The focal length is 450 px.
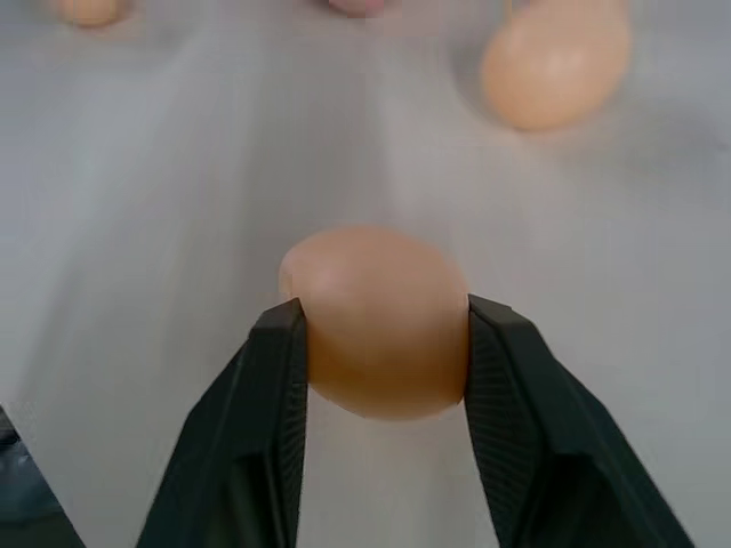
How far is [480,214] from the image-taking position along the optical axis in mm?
150

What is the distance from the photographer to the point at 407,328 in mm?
83

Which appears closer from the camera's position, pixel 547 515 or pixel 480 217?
pixel 547 515

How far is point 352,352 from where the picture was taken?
0.09 meters

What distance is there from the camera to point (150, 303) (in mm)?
149

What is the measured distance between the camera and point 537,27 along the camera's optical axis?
146 mm

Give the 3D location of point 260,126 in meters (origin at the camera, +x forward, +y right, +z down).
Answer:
(0.189, -0.041, -0.062)

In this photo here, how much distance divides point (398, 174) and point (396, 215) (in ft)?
0.06

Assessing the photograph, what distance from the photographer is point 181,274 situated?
15.3cm

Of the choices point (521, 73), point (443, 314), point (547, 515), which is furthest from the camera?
point (521, 73)

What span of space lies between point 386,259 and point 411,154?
8.8cm

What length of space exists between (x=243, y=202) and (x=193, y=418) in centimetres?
11.4

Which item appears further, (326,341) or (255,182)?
(255,182)

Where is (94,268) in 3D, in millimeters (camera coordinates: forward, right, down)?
(160, -95, -2)

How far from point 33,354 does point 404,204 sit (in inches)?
5.21

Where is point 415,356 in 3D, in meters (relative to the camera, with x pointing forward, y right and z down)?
(0.083, 0.010, 0.015)

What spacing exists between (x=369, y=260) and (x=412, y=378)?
0.081 ft

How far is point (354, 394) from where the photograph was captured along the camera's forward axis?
0.09 m

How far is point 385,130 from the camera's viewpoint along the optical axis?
17.7cm

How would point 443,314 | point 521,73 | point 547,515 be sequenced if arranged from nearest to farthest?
point 547,515 → point 443,314 → point 521,73

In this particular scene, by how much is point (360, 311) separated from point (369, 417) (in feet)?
0.08

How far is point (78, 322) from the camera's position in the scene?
0.15 metres

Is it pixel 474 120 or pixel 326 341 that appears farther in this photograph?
pixel 474 120
